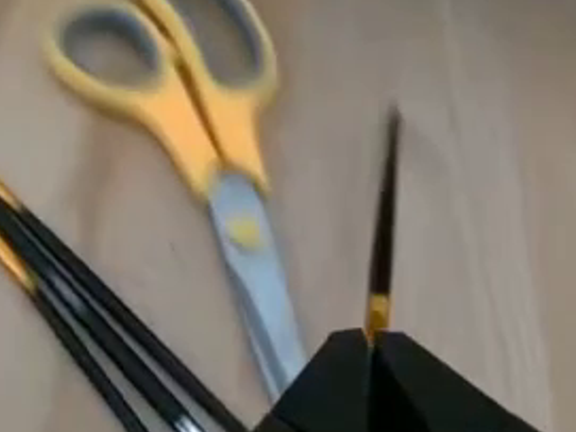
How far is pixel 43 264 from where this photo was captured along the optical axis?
0.659 feet

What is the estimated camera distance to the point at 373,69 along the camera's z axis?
261 millimetres

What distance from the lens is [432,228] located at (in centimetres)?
22.7

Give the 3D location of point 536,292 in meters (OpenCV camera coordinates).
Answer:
(0.080, 0.025, 0.219)

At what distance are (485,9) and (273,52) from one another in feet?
0.324

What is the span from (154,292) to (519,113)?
15.0cm

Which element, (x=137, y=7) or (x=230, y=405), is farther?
(x=137, y=7)

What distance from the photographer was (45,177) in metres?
0.220

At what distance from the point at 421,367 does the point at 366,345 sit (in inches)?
0.45

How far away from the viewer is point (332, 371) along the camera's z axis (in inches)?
3.45

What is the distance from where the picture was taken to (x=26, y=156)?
22.3 centimetres

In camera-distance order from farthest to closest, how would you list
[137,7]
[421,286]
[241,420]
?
[137,7] → [421,286] → [241,420]

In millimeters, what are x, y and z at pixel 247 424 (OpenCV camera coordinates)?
(-11, 57, 187)

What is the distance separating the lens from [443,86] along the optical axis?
10.25 inches

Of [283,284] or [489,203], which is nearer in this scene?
[283,284]

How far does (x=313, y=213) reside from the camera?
0.737 feet

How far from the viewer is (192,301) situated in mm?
204

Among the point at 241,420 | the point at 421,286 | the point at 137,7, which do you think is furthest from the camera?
the point at 137,7

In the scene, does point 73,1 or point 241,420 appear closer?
point 241,420

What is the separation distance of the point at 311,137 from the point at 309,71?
3.0 cm

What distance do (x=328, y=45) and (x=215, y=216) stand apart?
90 millimetres

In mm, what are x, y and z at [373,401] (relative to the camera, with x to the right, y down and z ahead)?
(11, 23, 86)

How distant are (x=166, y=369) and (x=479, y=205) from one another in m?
0.117
